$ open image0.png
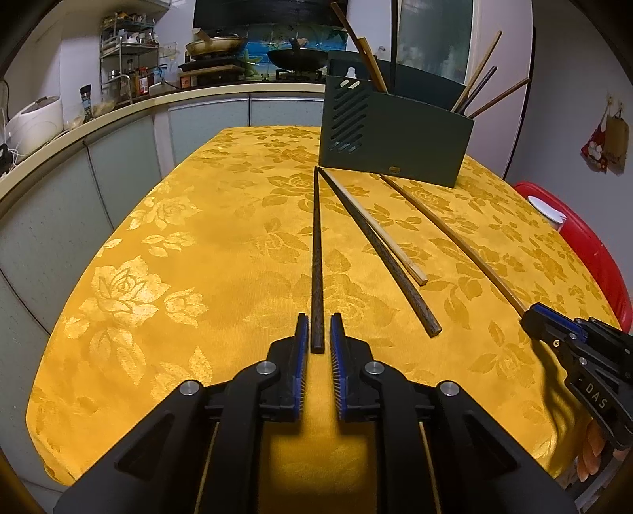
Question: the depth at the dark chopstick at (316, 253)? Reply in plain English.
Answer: The distance from the camera to the dark chopstick at (316, 253) is 0.18 meters.

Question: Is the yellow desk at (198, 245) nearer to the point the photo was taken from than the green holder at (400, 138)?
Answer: yes

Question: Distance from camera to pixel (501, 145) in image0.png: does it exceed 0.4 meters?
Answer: yes

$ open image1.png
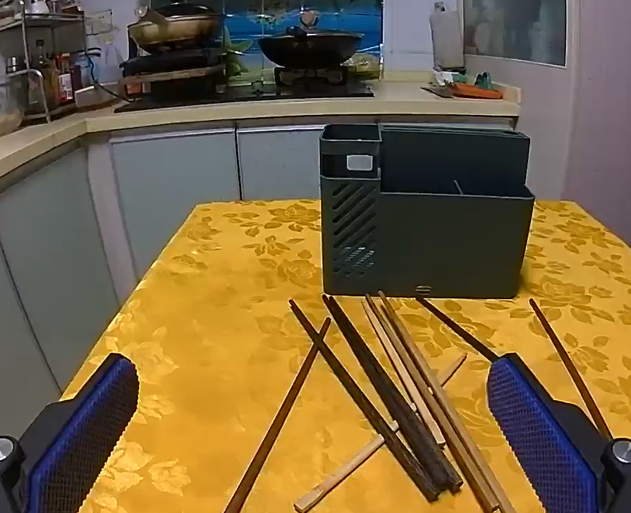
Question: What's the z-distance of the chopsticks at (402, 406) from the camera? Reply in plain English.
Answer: Measured from the camera, the chopsticks at (402, 406) are 0.30 meters away.

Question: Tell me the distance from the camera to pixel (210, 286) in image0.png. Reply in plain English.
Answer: Along the camera's viewing axis, pixel (210, 286) in image0.png is 0.15 meters out.

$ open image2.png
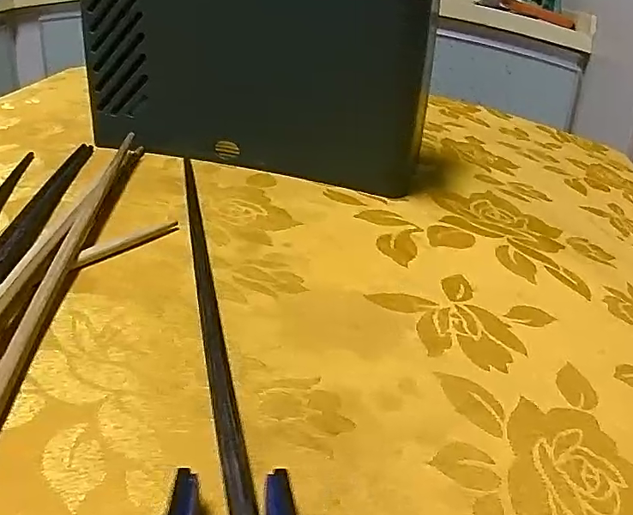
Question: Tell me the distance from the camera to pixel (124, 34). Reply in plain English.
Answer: Looking through the camera, pixel (124, 34) is about 0.29 meters away.

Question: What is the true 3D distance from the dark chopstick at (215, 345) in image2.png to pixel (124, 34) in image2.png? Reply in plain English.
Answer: A string stretched from the dark chopstick at (215, 345) in image2.png to pixel (124, 34) in image2.png would measure 0.22 meters.

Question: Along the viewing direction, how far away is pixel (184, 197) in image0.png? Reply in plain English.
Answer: The camera depth at pixel (184, 197) in image0.png is 0.23 meters.

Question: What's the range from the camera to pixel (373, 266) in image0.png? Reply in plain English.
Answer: Looking through the camera, pixel (373, 266) in image0.png is about 0.17 meters away.

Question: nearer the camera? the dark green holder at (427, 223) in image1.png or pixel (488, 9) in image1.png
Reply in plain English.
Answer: When the dark green holder at (427, 223) in image1.png and pixel (488, 9) in image1.png are compared by distance to the camera, the closer is the dark green holder at (427, 223) in image1.png.

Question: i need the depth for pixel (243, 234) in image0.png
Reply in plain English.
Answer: The depth of pixel (243, 234) in image0.png is 0.19 meters.

